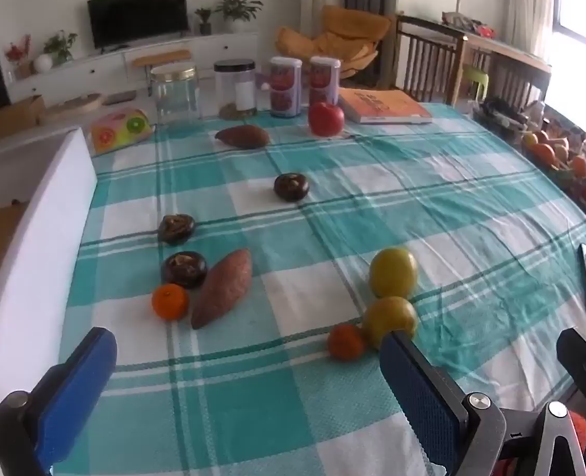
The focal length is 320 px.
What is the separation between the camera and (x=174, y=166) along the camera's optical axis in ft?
1.542

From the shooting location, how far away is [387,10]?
201.1 centimetres

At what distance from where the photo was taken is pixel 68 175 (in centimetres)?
31.7

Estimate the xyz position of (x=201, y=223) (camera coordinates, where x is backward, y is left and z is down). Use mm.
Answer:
(-375, 110, -17)

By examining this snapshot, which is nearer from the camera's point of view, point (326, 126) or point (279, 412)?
point (279, 412)

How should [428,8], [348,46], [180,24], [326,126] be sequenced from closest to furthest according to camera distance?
[326,126]
[348,46]
[428,8]
[180,24]

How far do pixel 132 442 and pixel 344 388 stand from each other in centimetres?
17.4

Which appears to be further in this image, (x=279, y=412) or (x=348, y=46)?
(x=348, y=46)

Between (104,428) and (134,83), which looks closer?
(104,428)

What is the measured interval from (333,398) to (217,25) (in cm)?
297.2

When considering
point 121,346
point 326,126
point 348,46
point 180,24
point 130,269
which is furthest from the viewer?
point 180,24

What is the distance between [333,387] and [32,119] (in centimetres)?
284.3

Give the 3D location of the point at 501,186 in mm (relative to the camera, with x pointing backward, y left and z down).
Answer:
(-500, -389, -92)

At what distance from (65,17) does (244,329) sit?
3.086m

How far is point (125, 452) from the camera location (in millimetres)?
180

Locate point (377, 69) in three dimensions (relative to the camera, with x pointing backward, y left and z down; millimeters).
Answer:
(-2364, -748, -1381)

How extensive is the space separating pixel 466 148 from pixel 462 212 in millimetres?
254

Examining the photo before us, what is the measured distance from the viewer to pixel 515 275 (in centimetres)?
34.4

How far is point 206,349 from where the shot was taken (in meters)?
0.258

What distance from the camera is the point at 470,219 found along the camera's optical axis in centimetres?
42.0

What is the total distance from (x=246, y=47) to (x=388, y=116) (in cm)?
236.6

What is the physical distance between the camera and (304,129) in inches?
23.18

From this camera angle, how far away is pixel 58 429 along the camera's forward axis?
0.180 ft
